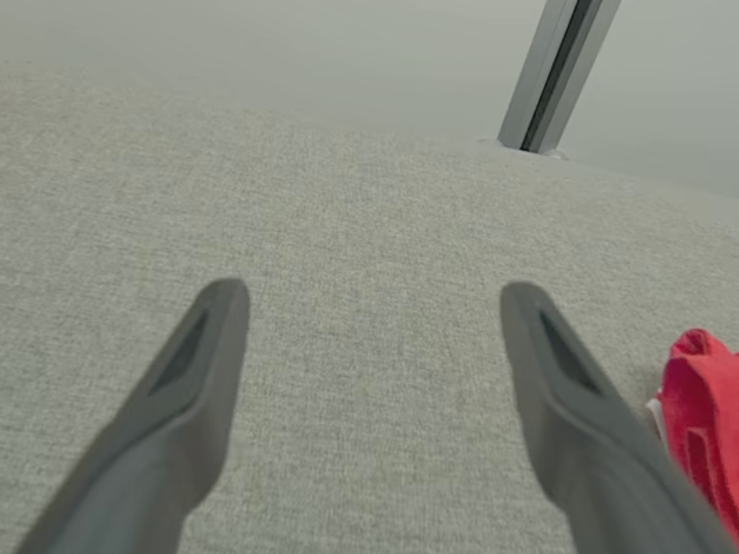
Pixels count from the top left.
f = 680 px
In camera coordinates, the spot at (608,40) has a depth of 26.3 inches.
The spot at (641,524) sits 2.6 inches from the camera.
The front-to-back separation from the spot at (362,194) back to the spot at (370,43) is 13.3 inches.
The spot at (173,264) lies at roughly 10.0 inches from the camera.
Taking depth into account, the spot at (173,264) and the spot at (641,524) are 8.5 inches apart.
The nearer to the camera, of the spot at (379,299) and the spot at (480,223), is the spot at (379,299).
